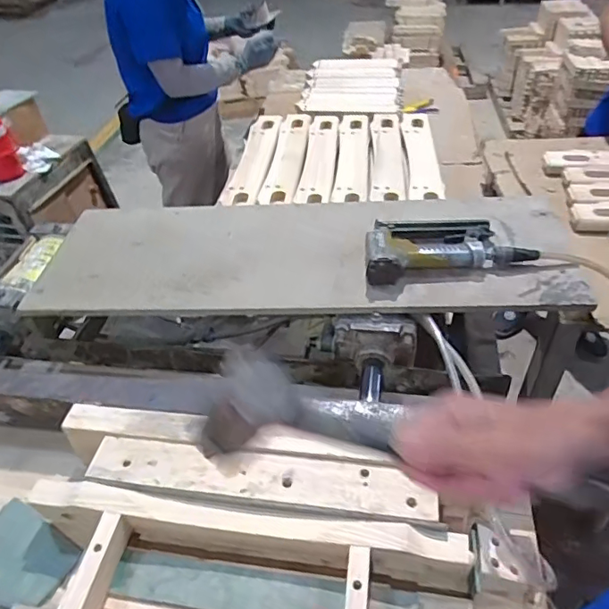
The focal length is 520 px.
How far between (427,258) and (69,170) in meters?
1.88

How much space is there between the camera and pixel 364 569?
514 mm

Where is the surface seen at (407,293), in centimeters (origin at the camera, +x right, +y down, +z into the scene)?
(14.5, -1.6, 73.3)

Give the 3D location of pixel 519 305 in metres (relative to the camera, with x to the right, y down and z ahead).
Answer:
(0.294, 0.002, 0.714)

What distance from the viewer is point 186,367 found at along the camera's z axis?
832mm

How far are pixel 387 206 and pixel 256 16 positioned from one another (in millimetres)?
1106

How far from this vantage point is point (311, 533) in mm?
545

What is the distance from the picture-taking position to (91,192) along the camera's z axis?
93.20 inches

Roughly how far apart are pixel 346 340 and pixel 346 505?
244 millimetres

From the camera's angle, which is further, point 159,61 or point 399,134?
point 159,61

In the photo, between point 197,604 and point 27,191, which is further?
point 27,191

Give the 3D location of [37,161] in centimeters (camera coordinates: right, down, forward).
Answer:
(-105.9, -56.7, 206.3)

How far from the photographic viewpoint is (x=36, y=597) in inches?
22.31

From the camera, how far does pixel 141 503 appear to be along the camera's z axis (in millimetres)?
577

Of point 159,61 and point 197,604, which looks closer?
point 197,604

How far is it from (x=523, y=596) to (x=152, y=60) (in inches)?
61.50

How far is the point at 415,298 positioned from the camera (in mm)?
724

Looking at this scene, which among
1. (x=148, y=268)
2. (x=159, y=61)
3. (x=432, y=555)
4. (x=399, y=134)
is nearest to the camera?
(x=432, y=555)

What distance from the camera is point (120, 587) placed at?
0.55 meters

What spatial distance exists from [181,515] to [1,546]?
234mm

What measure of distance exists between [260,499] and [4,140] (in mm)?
1948

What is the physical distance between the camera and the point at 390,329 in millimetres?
725

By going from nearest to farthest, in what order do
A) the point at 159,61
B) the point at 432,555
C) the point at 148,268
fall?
the point at 432,555 < the point at 148,268 < the point at 159,61
